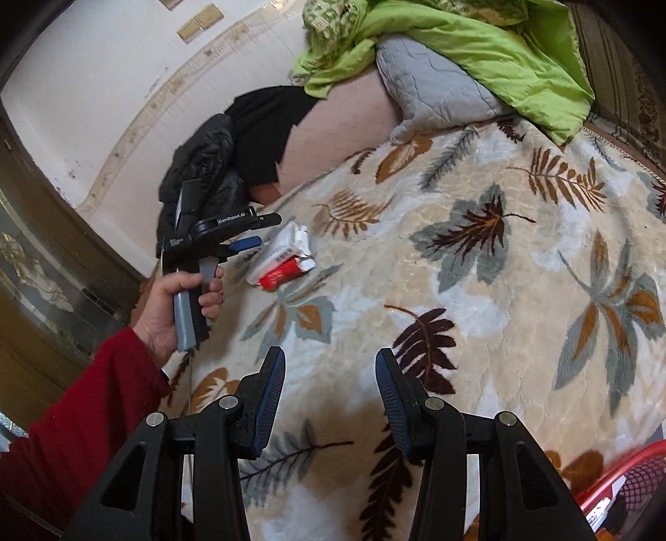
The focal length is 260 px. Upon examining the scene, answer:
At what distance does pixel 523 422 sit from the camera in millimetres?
119

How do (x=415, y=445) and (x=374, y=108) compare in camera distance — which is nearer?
(x=415, y=445)

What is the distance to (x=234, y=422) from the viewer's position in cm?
7.0

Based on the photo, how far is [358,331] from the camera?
0.249 metres

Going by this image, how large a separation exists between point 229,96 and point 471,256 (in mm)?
908

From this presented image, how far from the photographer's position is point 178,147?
0.752 m

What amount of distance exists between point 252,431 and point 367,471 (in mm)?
142

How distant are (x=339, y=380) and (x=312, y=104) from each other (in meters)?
0.631

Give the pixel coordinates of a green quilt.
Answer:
[458,46]

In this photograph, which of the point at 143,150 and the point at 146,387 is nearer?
the point at 146,387

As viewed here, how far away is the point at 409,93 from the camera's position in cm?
38.5

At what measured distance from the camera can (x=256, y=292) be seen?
0.387m

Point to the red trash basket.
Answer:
[620,479]

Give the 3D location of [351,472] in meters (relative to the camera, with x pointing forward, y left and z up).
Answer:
(0.161, -0.018, -0.144)

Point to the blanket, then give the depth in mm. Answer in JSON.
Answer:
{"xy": [458, 271], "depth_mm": 224}

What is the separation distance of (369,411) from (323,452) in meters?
0.054

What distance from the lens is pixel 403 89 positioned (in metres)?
0.396

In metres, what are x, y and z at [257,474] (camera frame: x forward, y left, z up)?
(0.192, 0.068, -0.181)

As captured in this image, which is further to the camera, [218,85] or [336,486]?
[218,85]

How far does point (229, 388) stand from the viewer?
0.287 m
